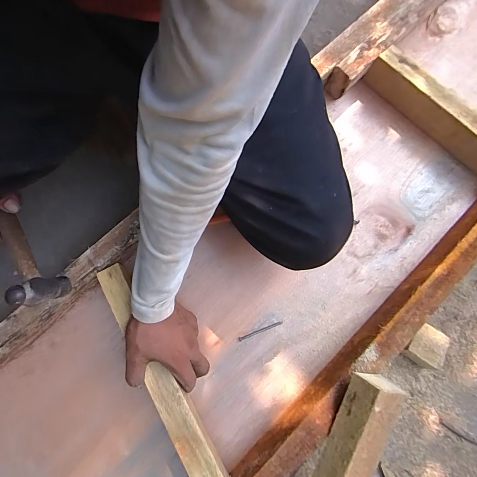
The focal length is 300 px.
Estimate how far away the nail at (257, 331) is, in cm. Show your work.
Endpoints: (237, 340), (282, 321)
True size ≈ 7.7 cm
Apparent size = √((282 − 237)² + (340 − 321)²) = 49 px
Depth = focal length × true size ÷ apparent size = 300 × 7.7 ÷ 49 = 47.1 cm
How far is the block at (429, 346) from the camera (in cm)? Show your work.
Endpoints: (442, 332), (418, 365)
True size ≈ 6.8 cm
Apparent size = √((442 − 418)² + (365 − 332)²) = 41 px
Depth = focal length × true size ÷ apparent size = 300 × 6.8 ÷ 41 = 49.8 cm
